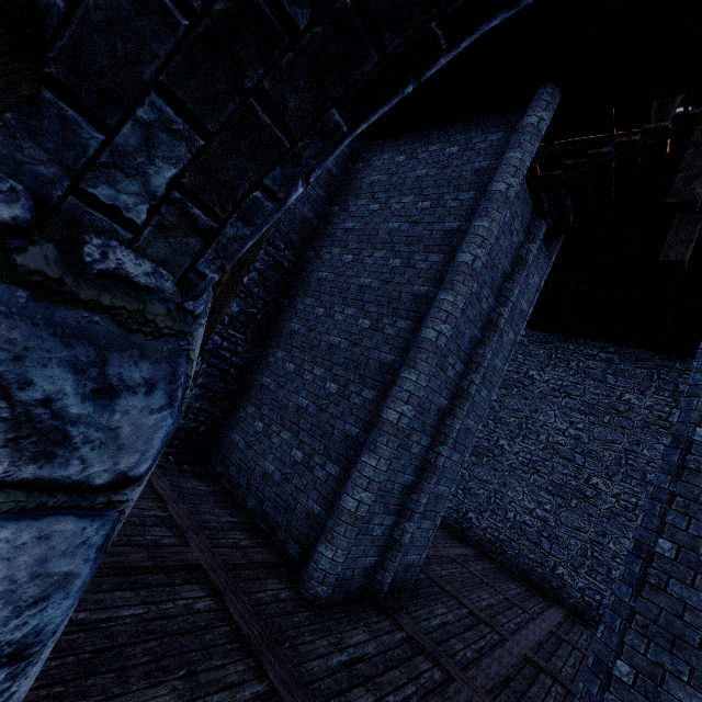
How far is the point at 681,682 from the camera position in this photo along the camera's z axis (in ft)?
12.5

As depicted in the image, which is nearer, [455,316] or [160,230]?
[160,230]

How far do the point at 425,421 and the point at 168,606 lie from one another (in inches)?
169

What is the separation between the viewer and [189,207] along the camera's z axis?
3.47ft

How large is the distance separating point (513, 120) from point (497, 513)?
13.8 m

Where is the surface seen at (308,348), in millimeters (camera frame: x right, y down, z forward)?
(-971, -63, 8070)

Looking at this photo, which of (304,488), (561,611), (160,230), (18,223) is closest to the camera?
(18,223)

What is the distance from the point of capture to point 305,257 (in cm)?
971

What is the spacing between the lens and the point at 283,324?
9031 millimetres

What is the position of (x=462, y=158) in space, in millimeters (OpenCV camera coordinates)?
(2433, -4208, 7672)

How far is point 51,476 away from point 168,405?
357 millimetres

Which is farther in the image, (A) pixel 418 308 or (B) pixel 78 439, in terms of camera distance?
(A) pixel 418 308

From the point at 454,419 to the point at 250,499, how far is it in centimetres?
442

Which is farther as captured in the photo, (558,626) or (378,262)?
(558,626)

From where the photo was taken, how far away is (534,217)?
7.24 meters

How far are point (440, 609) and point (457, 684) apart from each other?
2248 millimetres

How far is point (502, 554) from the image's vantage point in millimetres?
13805

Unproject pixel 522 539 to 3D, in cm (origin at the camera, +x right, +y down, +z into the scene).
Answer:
(667, 731, 1363)

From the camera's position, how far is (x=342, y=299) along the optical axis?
26.5ft

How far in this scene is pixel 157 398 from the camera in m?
1.18

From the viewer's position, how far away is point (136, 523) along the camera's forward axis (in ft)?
16.2

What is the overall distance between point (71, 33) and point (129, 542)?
17.6ft

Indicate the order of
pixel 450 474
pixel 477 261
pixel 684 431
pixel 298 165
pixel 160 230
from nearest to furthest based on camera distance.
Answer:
pixel 160 230 → pixel 298 165 → pixel 684 431 → pixel 477 261 → pixel 450 474
